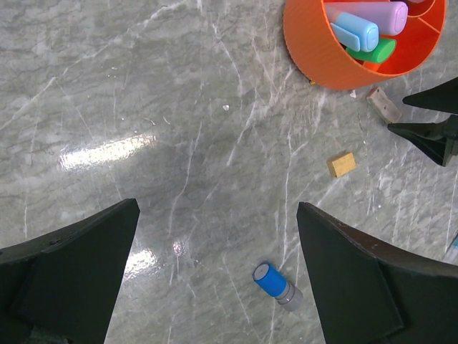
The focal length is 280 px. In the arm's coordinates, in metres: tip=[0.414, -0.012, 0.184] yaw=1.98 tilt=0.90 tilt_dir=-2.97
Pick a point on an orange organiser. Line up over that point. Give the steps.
Orange organiser: pixel (317, 53)
Spot straight below the gripper: (180, 187)
Offset right in the image ≈ 0.126 m
Offset up in the image ≈ 0.137 m
Image right, in the arm's axes = (cos(yaw), sin(yaw)) = (cos(1.98), sin(1.98)) = (-0.398, 0.917)
Image up, in the arm's axes = (-sin(yaw), cos(yaw)) = (-0.917, -0.398)
Move = offset right × image right + offset up × image up = 0.126 × (-0.398, 0.917) + 0.137 × (-0.917, -0.398) = (-0.176, 0.061) m
New position = tip + move = (0.414, -0.012) + (-0.176, 0.061) = (0.238, 0.049) m
Distance to move = √((-0.176)² + 0.061²) = 0.186 m
Lined up before the move (within 0.02 m)? 0.186 ≥ 0.02, so no
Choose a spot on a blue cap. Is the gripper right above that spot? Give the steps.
Blue cap: pixel (266, 276)
Spot straight below the gripper: (180, 187)
Offset right in the image ≈ 0.095 m
Offset up in the image ≈ -0.101 m
Image right, in the arm's axes = (cos(yaw), sin(yaw)) = (cos(1.98), sin(1.98)) = (-0.398, 0.917)
Image up, in the arm's axes = (-sin(yaw), cos(yaw)) = (-0.917, -0.398)
Move = offset right × image right + offset up × image up = 0.095 × (-0.398, 0.917) + (-0.101) × (-0.917, -0.398) = (0.055, 0.127) m
New position = tip + move = (0.414, -0.012) + (0.055, 0.127) = (0.469, 0.115) m
Distance to move = √(0.055² + 0.127²) = 0.138 m
Lined up (within 0.02 m)? 0.138 ≥ 0.02, so no
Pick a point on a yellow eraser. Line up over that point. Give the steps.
Yellow eraser: pixel (340, 165)
Spot straight below the gripper: (180, 187)
Offset right in the image ≈ 0.200 m
Offset up in the image ≈ 0.028 m
Image right, in the arm's axes = (cos(yaw), sin(yaw)) = (cos(1.98), sin(1.98)) = (-0.398, 0.917)
Image up, in the arm's axes = (-sin(yaw), cos(yaw)) = (-0.917, -0.398)
Move = offset right × image right + offset up × image up = 0.200 × (-0.398, 0.917) + 0.028 × (-0.917, -0.398) = (-0.105, 0.172) m
New position = tip + move = (0.414, -0.012) + (-0.105, 0.172) = (0.309, 0.160) m
Distance to move = √((-0.105)² + 0.172²) = 0.202 m
Lined up before the move (within 0.02 m)? 0.202 ≥ 0.02, so no
